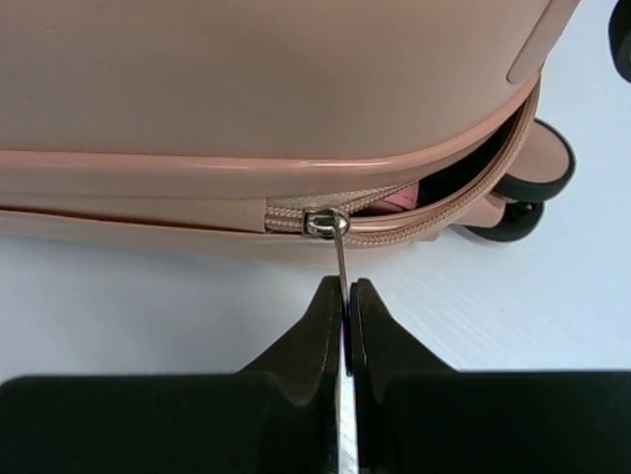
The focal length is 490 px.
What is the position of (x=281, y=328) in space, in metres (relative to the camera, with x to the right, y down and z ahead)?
(-0.017, 0.046, 0.253)

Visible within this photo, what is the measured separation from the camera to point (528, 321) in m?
0.264

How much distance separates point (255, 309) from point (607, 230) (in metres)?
0.214

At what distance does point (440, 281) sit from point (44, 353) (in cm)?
20.0

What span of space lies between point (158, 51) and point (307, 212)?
5.9 centimetres

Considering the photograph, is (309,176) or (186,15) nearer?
(186,15)

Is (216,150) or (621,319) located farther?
(621,319)

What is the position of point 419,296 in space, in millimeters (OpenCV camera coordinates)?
(56, 32, 263)

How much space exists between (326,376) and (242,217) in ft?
0.248

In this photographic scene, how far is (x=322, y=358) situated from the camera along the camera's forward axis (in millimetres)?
87

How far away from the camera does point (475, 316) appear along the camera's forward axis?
0.861ft

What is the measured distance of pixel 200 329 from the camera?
0.251 m

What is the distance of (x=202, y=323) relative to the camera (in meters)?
0.252

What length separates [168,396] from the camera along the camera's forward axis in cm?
3.5

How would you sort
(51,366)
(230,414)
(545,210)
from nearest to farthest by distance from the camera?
1. (230,414)
2. (51,366)
3. (545,210)

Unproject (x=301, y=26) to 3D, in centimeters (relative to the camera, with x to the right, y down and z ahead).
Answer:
(-0.3, -4.1, 9.6)

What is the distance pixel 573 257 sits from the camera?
0.908 ft

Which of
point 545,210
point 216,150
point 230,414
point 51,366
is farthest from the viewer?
point 545,210

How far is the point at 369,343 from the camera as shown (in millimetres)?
93

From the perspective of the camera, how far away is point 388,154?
132mm

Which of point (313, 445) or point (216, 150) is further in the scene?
point (216, 150)

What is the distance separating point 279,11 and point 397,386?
7.9 cm

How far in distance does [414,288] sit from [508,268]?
2.25 inches
